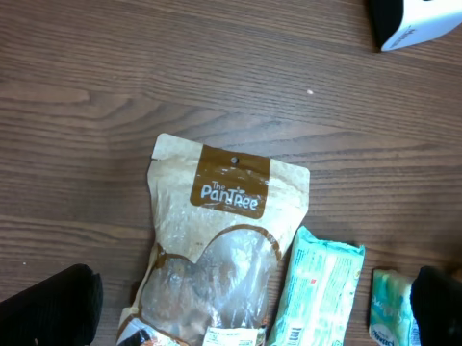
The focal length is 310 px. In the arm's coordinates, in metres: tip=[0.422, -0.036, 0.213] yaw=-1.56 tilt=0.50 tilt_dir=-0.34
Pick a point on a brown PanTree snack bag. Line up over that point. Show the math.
Brown PanTree snack bag: at (231, 196)
Going straight down, the gripper lands at: (206, 213)
Gap right in the picture ≈ 0.022 m
Gap up in the picture ≈ 0.015 m
Picture right, in the arm's axes = (cos(yaw), sin(yaw)) = (cos(-1.56), sin(-1.56)) = (0.011, -1.000)
Picture up, in the arm's axes = (-sin(yaw), cos(yaw)) = (1.000, 0.011)
Move = gap right × picture right + gap up × picture up = 0.022 × (0.011, -1.000) + 0.015 × (1.000, 0.011) = (0.015, -0.022) m
Goal = tip + move = (0.422, -0.036) + (0.015, -0.022) = (0.437, -0.058) m
Length of the move = √(0.015² + (-0.022)²) = 0.027 m
Lined up before moving (within 0.02 m)? 0.027 ≥ 0.02, so no
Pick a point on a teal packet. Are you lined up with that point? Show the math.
Teal packet: at (325, 265)
Going straight down, the gripper lands at: (206, 213)
Gap right in the picture ≈ 0.116 m
Gap up in the picture ≈ -0.052 m
Picture right, in the arm's axes = (cos(yaw), sin(yaw)) = (cos(-1.56), sin(-1.56)) = (0.011, -1.000)
Picture up, in the arm's axes = (-sin(yaw), cos(yaw)) = (1.000, 0.011)
Move = gap right × picture right + gap up × picture up = 0.116 × (0.011, -1.000) + (-0.052) × (1.000, 0.011) = (-0.051, -0.117) m
Goal = tip + move = (0.422, -0.036) + (-0.051, -0.117) = (0.371, -0.153) m
Length of the move = √((-0.051)² + (-0.117)²) = 0.128 m
Lined up (within 0.02 m)? 0.128 ≥ 0.02, so no
